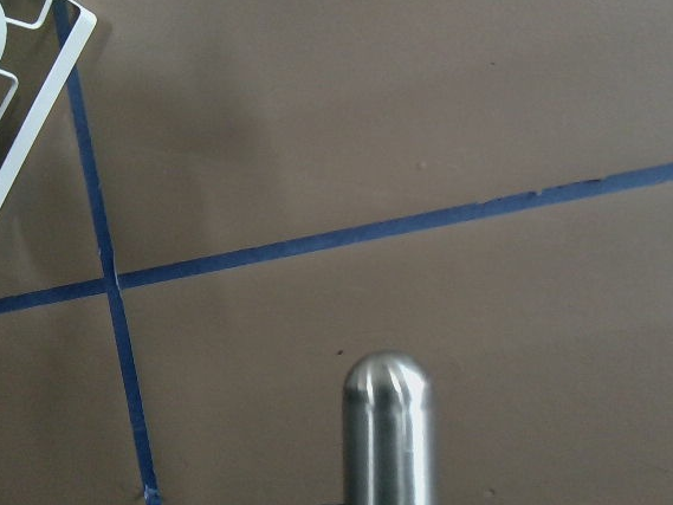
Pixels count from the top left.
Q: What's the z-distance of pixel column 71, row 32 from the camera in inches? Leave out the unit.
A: 13.8
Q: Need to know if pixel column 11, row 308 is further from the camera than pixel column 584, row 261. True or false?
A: True
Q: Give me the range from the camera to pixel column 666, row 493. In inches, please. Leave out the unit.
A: 11.7
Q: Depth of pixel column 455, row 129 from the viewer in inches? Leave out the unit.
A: 12.4
